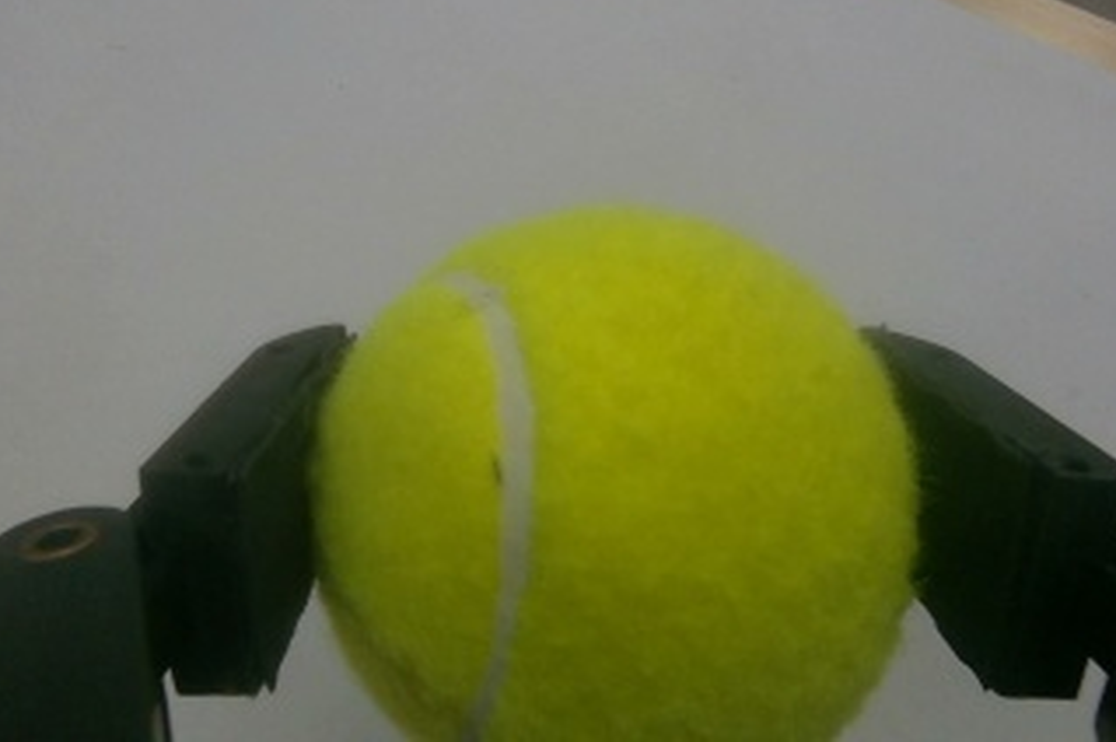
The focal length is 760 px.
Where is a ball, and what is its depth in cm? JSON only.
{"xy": [617, 491], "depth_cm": 6.3}
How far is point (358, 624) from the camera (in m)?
0.07
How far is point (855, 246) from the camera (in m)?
0.23
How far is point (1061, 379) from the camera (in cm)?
20.7
